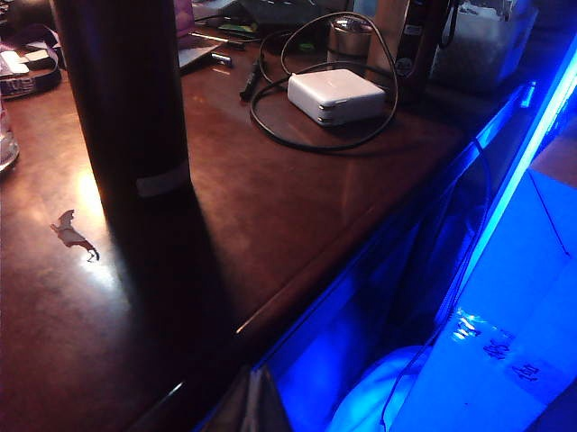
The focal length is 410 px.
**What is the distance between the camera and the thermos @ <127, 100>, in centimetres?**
24.2 centimetres

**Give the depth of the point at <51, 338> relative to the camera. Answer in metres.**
0.206 metres

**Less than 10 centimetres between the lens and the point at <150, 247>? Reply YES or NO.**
NO

